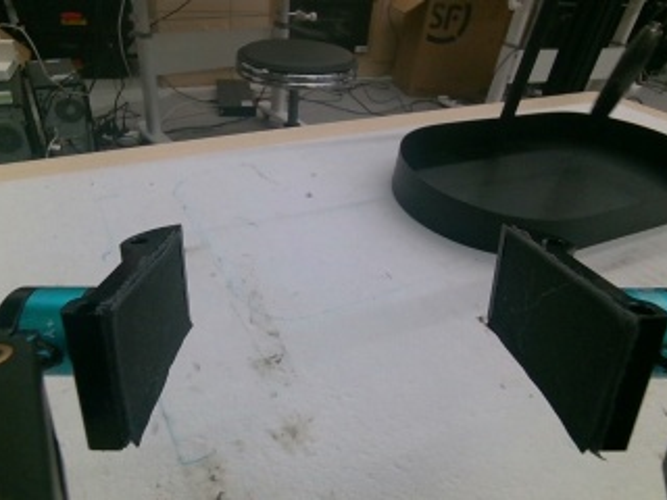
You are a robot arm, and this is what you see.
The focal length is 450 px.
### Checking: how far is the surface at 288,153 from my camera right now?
I'd say 15.9 in.

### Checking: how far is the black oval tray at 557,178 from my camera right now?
I'd say 16.4 in.

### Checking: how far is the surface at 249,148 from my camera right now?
I'd say 15.7 in.

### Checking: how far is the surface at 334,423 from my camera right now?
I'd say 7.6 in.

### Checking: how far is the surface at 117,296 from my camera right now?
I'd say 2.7 in.

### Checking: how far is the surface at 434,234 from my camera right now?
I'd say 12.6 in.

